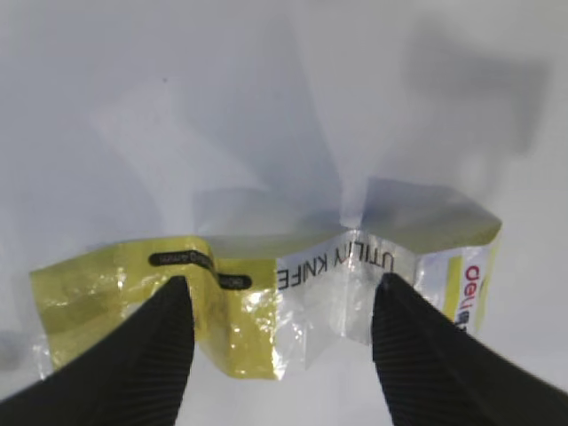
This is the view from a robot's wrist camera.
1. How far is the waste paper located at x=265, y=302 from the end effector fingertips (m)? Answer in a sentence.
The separation between the fingertips and the waste paper located at x=265, y=302 measures 0.006m.
